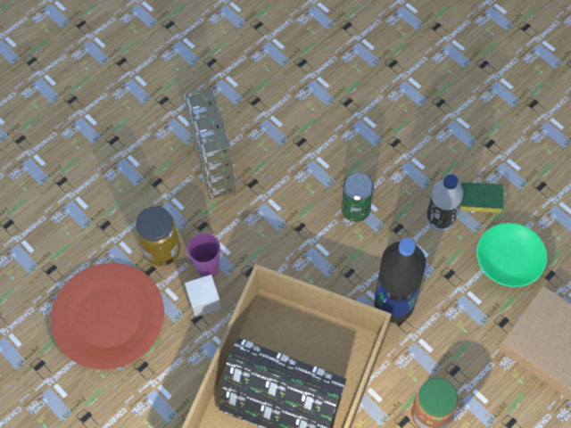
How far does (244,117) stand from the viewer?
2493 mm

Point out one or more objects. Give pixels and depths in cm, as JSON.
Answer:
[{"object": "box", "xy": [278, 390], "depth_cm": 205.5}, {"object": "bowl", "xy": [511, 254], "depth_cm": 232.8}]

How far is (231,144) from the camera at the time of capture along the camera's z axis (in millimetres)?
2462

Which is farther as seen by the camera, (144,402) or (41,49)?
(41,49)

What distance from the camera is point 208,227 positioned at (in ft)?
7.774

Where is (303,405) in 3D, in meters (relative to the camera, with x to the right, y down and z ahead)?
(0.036, 0.373, 2.056)

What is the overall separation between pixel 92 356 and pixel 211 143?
0.516m

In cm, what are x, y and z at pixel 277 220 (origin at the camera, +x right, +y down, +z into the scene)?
(-1.7, 1.5, 237.5)

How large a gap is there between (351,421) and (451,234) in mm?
519

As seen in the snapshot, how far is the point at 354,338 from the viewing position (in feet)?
7.381

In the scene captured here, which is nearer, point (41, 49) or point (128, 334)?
point (128, 334)

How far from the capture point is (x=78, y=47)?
2.584 m

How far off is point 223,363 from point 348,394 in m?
0.268

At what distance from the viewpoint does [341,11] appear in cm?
262.1

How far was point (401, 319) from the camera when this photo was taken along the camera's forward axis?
225.5 centimetres

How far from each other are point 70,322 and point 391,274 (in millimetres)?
711

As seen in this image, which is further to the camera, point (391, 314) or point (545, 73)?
point (545, 73)

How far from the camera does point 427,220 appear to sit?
2.358 meters
